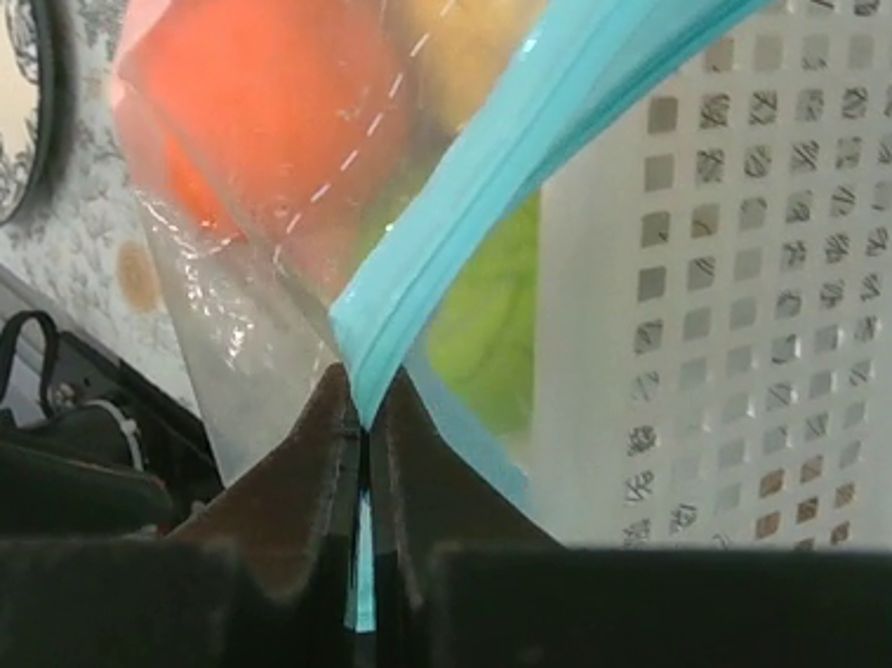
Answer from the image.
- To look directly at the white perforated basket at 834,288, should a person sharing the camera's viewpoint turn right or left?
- Right.
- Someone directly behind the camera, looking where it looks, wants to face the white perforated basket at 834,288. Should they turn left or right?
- Right.
